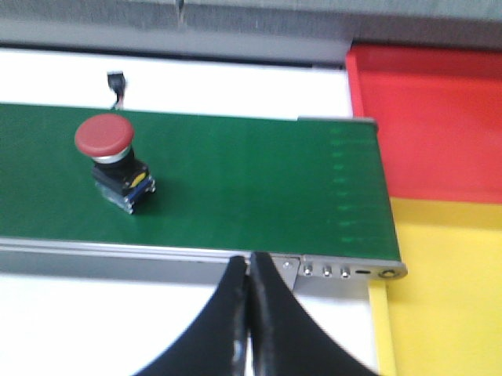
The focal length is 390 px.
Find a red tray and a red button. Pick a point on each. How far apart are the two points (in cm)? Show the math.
Red tray: at (433, 99), depth ≈ 50.3 cm
Red button: at (105, 133), depth ≈ 26.8 cm
Gap in the image plane ≈ 34.5 cm
Depth gap = 50.3 - 26.8 = 23.5 cm
Total distance = sqrt(gap in the image plane^2 + depth gap^2) = sqrt(34.5^2 + 23.5^2) = 41.7 cm
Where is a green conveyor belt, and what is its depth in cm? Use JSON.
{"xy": [249, 184], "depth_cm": 33.0}
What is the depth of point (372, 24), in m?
0.476
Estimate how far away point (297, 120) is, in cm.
37.6
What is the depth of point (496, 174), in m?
0.426
